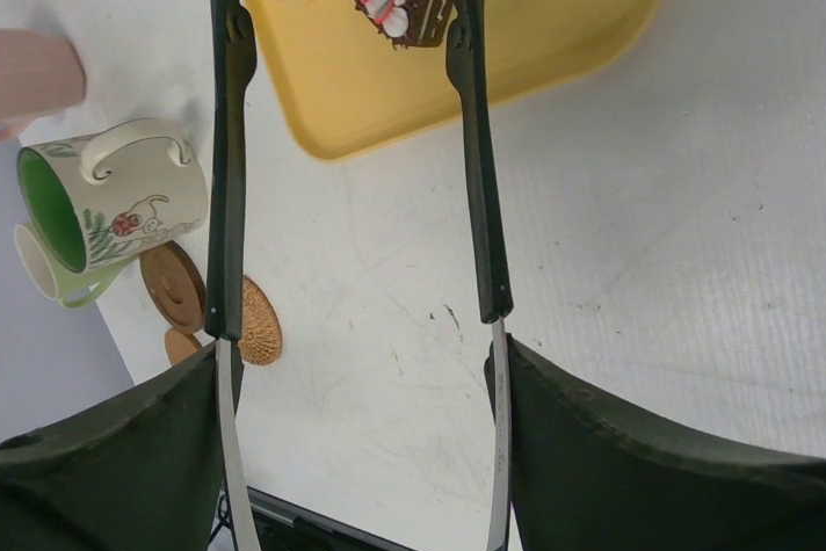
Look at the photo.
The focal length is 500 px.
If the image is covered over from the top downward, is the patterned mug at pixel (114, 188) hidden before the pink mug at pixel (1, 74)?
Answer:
No.
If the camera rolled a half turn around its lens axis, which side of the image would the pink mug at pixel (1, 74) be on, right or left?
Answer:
Right.
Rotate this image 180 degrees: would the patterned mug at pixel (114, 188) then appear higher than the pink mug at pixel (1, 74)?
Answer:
Yes.
